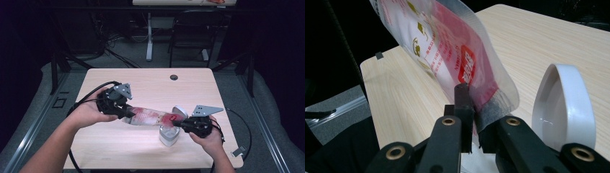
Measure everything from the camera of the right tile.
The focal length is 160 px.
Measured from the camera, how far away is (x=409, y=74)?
428 mm

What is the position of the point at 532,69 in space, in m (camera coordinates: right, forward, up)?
(0.168, 0.362, 0.038)

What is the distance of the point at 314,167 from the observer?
332mm

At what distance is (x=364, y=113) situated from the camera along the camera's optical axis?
1.168m

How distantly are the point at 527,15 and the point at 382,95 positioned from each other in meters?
0.527

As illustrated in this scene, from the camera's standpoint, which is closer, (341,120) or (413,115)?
(413,115)

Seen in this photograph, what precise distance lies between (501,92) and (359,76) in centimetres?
46.3

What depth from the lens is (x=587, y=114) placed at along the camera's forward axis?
81 mm

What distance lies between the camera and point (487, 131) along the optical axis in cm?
8.0

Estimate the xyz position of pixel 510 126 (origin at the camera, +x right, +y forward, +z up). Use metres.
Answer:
(0.024, 0.071, -0.017)

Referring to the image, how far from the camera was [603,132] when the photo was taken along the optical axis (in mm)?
241

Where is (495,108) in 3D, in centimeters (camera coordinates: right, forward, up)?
(1.8, 7.7, -1.1)

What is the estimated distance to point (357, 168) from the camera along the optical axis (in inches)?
13.33

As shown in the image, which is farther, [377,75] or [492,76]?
[377,75]

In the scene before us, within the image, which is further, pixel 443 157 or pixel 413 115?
pixel 413 115

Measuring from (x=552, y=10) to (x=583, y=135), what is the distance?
1599 mm

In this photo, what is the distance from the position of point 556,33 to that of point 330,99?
161.5cm

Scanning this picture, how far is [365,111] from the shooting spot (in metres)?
1.177

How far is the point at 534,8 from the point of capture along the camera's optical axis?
1390 millimetres

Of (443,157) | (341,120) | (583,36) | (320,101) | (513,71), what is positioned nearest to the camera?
(443,157)

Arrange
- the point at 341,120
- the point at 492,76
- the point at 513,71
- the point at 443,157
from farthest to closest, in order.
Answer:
the point at 341,120 > the point at 513,71 > the point at 492,76 > the point at 443,157

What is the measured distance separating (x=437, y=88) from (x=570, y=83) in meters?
0.299

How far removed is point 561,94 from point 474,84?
0.270 feet
